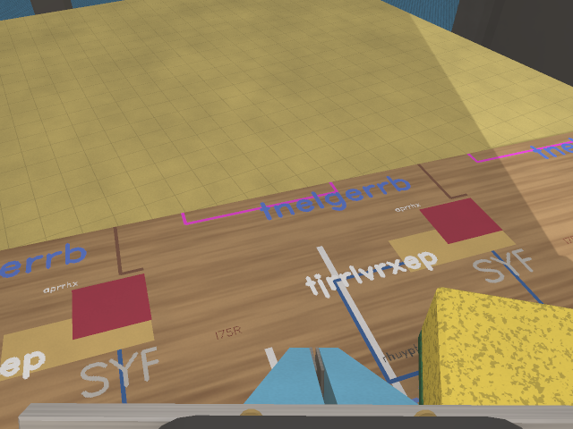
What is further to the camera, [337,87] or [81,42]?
[81,42]

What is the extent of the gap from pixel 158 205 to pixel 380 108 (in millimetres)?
189

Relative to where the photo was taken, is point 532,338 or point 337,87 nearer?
point 532,338

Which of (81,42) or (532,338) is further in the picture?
(81,42)

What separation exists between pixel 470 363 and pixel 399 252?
92mm

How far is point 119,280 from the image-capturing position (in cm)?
22.8

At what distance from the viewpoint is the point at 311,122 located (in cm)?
34.5

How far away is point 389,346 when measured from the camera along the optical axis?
0.206 m

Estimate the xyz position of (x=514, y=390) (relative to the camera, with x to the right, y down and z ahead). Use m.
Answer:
(0.074, 0.057, 0.155)

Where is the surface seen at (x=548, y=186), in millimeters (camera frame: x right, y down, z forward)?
(160, -17, 293)

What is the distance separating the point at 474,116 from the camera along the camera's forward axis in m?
0.356

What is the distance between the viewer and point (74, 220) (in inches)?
10.28

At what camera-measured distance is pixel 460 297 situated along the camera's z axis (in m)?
0.182

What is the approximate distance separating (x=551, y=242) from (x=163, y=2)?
0.477m

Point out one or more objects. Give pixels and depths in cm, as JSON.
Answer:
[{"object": "sponge", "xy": [527, 354], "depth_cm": 16.5}]

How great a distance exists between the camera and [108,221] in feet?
0.857

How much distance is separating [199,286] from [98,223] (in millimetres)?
77

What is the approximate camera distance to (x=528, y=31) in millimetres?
1383
